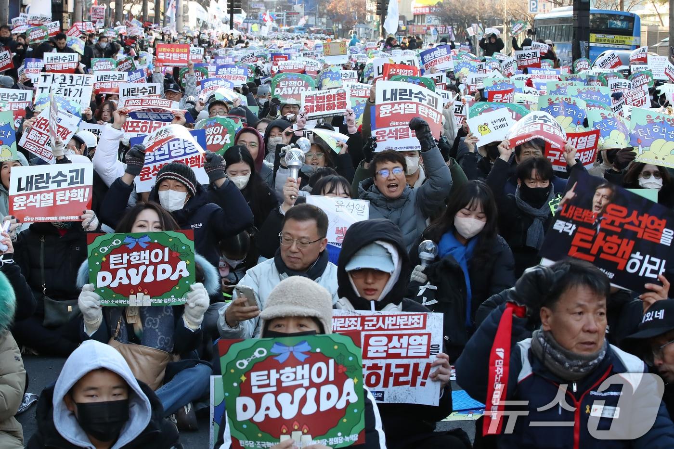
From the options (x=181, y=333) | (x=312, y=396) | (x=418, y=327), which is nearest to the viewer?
(x=312, y=396)

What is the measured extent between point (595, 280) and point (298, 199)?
312 cm

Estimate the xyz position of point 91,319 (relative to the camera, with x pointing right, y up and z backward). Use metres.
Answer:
(-1.24, -0.48, -4.65)

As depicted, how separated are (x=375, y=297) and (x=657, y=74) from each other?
55.7 ft

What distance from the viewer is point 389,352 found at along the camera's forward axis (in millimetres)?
3746

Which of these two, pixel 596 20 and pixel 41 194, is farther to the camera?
pixel 596 20

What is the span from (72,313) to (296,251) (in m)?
2.40

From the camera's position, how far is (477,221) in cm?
531

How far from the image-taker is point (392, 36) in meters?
40.1

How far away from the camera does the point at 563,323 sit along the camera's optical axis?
3.19m

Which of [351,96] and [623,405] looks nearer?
[623,405]

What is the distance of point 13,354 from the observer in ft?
14.3

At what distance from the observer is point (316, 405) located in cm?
304

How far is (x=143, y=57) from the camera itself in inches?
999

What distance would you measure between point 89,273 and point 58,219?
1581 millimetres

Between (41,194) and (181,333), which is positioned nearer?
(181,333)

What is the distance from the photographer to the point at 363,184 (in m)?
6.61

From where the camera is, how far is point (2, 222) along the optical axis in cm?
646

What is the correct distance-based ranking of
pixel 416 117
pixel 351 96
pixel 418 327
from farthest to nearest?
1. pixel 351 96
2. pixel 416 117
3. pixel 418 327

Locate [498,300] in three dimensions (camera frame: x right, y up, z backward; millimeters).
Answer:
(734, -345, -4195)

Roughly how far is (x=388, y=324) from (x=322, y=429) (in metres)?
0.81

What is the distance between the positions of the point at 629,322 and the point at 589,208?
601mm

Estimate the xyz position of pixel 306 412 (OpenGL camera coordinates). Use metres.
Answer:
(-0.10, -0.62, -3.03)
